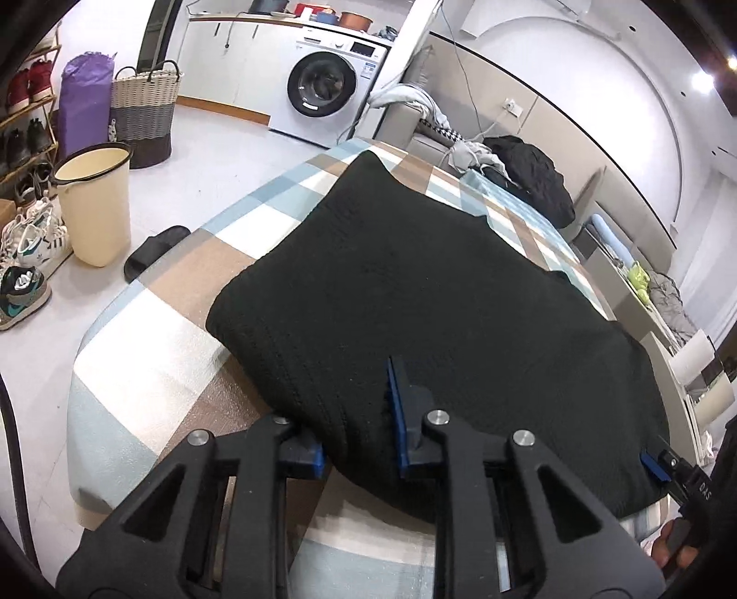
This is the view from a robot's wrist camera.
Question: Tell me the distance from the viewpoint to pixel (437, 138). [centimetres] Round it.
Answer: 177

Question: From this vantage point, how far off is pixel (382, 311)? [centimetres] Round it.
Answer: 16

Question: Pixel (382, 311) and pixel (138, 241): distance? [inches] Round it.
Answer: 41

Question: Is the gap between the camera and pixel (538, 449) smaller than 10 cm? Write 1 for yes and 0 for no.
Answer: 1

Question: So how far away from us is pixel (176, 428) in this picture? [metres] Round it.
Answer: 0.10

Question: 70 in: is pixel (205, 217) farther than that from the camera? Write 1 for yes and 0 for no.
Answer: 0

